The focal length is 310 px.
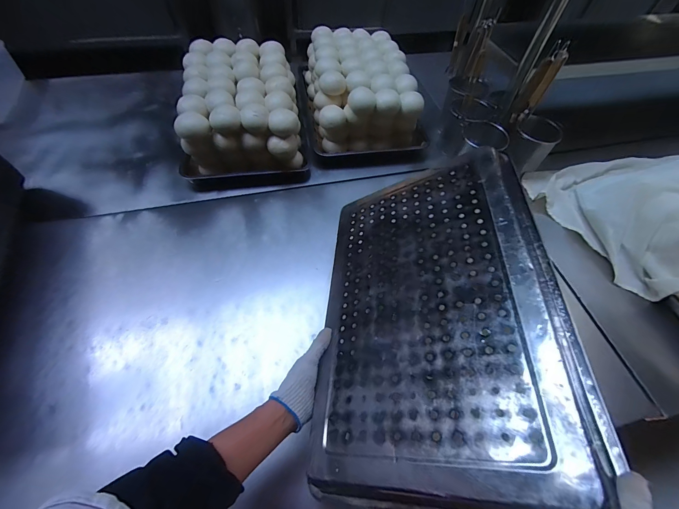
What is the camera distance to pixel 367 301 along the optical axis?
20.89 inches

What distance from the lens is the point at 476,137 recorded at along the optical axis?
1002mm

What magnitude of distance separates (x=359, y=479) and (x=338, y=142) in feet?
3.04

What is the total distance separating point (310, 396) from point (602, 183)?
105.7 centimetres

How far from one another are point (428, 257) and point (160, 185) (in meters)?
0.91

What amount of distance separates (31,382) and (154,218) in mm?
447

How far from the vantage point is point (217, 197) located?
3.034ft

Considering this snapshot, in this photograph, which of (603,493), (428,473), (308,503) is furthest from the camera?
(308,503)

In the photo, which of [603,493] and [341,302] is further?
[341,302]

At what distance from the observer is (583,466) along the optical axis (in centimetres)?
28.5

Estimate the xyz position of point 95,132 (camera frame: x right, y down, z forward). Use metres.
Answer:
(-0.875, -0.437, 1.094)

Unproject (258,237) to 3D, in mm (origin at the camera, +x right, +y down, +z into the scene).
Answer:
(-227, -48, 853)

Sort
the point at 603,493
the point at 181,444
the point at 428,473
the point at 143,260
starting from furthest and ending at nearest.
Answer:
the point at 143,260 > the point at 181,444 > the point at 428,473 > the point at 603,493

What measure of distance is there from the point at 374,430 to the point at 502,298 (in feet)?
0.80

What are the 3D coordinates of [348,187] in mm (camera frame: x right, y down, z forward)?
(28, -218, 991)

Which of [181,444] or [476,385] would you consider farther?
[181,444]

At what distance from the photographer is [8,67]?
4.197 feet

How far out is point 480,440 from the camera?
1.102 ft

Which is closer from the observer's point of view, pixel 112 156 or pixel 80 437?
pixel 80 437

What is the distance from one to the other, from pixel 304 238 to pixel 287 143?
289 millimetres

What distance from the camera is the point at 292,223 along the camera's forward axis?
0.87 m

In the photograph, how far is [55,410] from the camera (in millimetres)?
603

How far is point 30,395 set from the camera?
0.61 metres
